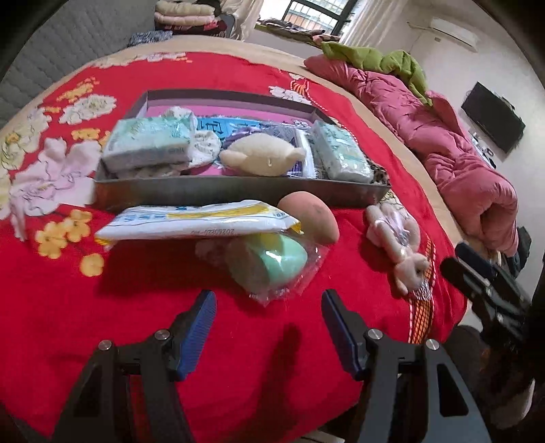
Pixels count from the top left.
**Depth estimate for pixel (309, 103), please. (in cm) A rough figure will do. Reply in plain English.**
Somewhere near 41 centimeters.

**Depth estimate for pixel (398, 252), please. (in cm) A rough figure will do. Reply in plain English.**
Somewhere near 19 centimeters.

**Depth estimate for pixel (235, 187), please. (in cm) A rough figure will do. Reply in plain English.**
Somewhere near 15 centimeters.

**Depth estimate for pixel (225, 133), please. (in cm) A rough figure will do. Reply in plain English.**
Somewhere near 23 centimeters.

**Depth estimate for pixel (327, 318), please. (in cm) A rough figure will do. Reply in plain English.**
Somewhere near 11 centimeters.

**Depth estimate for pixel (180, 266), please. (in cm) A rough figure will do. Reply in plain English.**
Somewhere near 13 centimeters.

